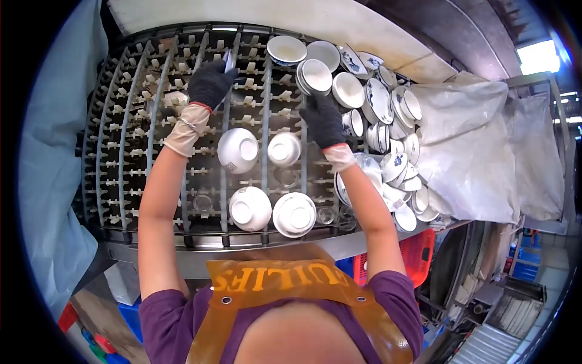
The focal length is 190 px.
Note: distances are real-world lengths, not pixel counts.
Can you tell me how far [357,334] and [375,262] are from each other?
6.63 inches

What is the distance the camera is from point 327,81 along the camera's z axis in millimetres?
459

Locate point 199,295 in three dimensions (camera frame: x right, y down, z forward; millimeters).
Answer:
(-145, 161, 192)

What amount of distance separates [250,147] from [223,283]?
0.956 ft

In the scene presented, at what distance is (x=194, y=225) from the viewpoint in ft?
2.924

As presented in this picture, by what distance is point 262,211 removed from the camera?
413mm

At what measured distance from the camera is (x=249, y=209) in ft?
1.312

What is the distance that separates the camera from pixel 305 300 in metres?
0.197

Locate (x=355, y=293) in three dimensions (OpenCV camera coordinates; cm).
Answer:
(7.5, 16.5, 22.9)

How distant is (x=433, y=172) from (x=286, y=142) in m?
0.518

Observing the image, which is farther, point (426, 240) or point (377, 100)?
point (426, 240)

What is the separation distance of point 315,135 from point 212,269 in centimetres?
33.5

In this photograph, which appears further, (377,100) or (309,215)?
(377,100)

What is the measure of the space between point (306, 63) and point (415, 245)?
3.437 feet

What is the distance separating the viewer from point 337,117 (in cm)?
37.9

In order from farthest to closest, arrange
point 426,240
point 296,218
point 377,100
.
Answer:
point 426,240, point 377,100, point 296,218

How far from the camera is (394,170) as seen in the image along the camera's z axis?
49.3 centimetres

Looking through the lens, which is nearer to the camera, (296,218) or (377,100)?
(296,218)

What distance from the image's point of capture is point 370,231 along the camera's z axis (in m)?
0.372

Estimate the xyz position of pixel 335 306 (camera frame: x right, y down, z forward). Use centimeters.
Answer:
(3.8, 15.4, 18.8)

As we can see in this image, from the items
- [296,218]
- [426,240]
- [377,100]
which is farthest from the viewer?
[426,240]

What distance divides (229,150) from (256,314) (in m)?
0.330

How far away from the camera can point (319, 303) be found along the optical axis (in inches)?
7.54
